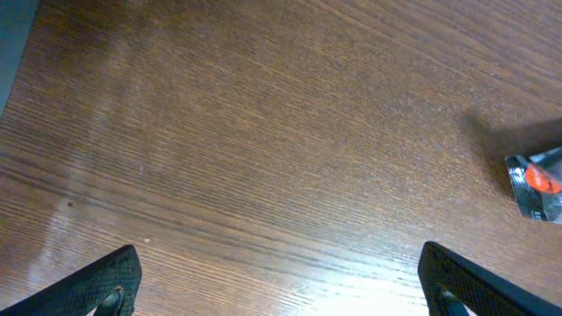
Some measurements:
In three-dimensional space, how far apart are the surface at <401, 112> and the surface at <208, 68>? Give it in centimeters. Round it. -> roughly 13 centimetres
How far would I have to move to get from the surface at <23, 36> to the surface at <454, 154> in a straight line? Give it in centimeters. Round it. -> roughly 28 centimetres
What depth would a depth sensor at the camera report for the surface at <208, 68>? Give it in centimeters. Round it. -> roughly 17 centimetres
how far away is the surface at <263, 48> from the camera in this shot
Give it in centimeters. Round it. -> roughly 18 centimetres
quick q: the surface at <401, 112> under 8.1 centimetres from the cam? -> no
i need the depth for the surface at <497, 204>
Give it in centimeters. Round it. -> roughly 20 centimetres
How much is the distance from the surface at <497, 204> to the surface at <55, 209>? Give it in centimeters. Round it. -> roughly 30 centimetres
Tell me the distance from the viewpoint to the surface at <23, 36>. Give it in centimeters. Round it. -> roughly 16 centimetres
